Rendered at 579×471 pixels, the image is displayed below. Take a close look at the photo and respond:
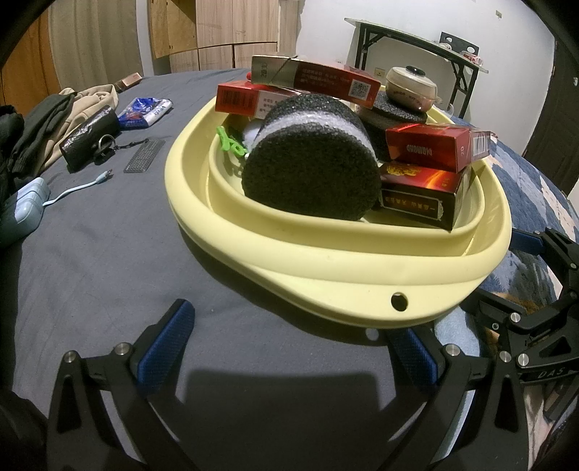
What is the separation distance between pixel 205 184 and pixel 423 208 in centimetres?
13.2

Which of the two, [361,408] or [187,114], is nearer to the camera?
[361,408]

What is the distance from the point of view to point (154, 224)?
0.131 metres

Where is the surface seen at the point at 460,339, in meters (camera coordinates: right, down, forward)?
(0.103, 0.059, 0.090)

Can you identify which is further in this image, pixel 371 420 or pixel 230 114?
pixel 230 114

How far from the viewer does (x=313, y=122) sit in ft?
0.279

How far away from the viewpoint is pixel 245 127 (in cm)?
15.8

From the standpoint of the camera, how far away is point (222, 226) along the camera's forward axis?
0.091 meters

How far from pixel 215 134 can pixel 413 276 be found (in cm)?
16.5

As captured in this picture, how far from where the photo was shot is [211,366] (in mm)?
87

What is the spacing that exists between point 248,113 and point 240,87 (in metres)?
0.023

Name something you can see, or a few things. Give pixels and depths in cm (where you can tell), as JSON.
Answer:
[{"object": "yellow basin", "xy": [362, 268], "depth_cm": 8.0}, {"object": "cable", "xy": [78, 188]}, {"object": "key pouch", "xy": [89, 139]}, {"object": "grey sheet", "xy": [109, 253], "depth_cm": 11.5}, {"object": "small lidded pot", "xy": [410, 89]}, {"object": "black foam roll", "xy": [311, 162], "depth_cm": 9.2}]

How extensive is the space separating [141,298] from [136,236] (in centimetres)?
4.7

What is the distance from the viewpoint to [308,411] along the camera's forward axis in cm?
7.8

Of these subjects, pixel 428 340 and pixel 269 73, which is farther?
pixel 269 73

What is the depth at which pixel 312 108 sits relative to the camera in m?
0.093

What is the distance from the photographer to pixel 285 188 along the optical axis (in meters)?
0.103

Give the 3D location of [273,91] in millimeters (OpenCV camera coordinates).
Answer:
(-10, -106, 130)
